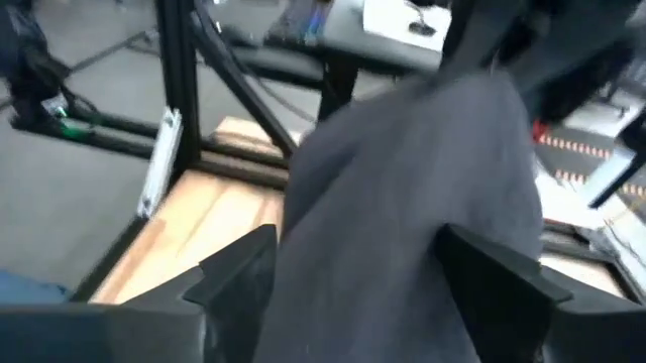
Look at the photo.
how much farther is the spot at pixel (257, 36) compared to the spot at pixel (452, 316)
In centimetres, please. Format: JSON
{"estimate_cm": 72.6}
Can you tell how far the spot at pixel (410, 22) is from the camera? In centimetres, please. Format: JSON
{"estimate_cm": 78.9}
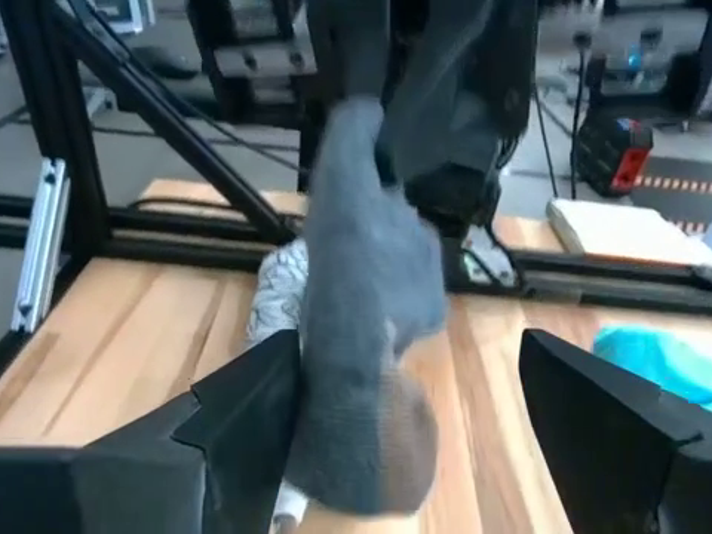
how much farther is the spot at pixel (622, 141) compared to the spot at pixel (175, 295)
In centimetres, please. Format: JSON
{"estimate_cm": 221.8}
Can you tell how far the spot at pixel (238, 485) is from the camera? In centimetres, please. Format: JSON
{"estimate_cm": 7.0}
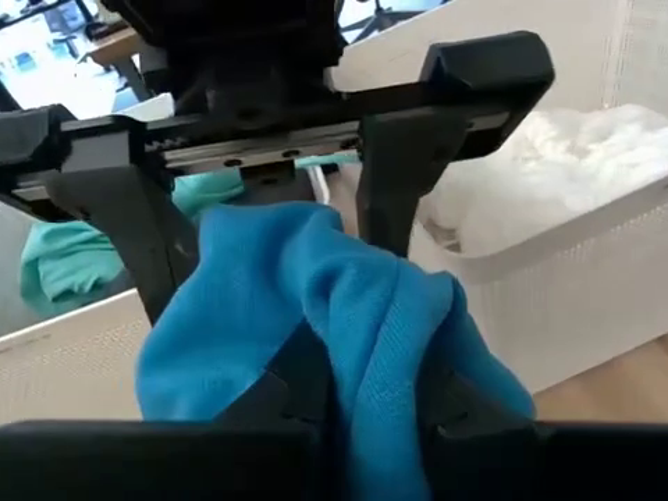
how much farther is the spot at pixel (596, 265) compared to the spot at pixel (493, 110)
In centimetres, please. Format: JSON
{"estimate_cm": 11.9}
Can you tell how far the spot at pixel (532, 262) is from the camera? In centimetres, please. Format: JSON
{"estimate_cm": 24.0}
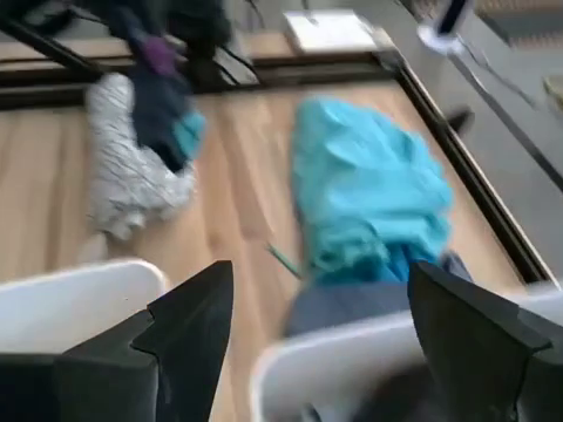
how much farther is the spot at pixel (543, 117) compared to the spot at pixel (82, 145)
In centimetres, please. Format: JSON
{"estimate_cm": 164.8}
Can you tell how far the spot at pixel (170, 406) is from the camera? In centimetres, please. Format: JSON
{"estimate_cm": 6.3}
